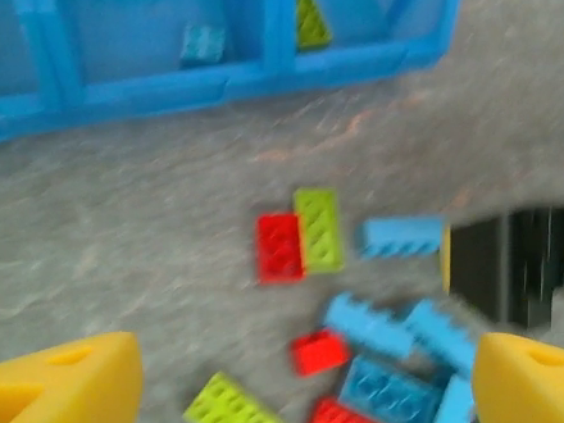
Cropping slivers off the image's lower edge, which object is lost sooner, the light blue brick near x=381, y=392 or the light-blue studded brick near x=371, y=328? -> the light blue brick
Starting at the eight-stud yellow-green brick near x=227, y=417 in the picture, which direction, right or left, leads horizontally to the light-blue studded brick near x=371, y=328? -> right
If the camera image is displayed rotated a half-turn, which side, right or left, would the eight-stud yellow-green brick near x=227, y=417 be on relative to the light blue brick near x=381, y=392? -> right
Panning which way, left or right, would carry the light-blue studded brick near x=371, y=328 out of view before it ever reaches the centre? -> left
